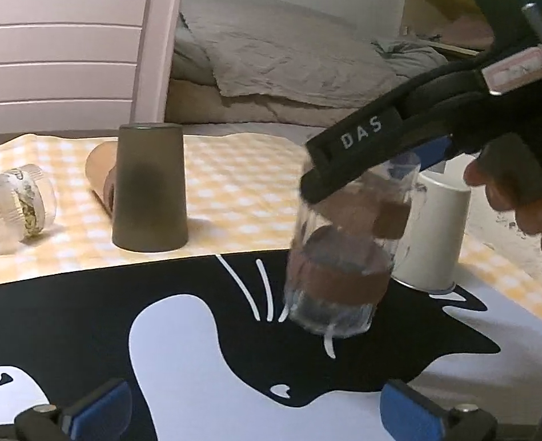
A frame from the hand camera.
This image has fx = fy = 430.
**Question:** Distance of pixel (294, 84) from camera < 50 centimetres? True or false?
**Answer:** False.

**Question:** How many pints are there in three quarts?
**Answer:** There are six pints in three quarts.

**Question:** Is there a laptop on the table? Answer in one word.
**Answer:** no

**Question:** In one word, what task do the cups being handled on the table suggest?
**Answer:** stacking

**Question:** Relative to the camera, is the dark grey cup @ (149, 186) farther off than the yellow checked cloth @ (245, 171)? True or false?
**Answer:** False.

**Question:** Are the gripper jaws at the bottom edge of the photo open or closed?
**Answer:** wide open

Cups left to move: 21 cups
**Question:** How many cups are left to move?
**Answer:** 21 cups

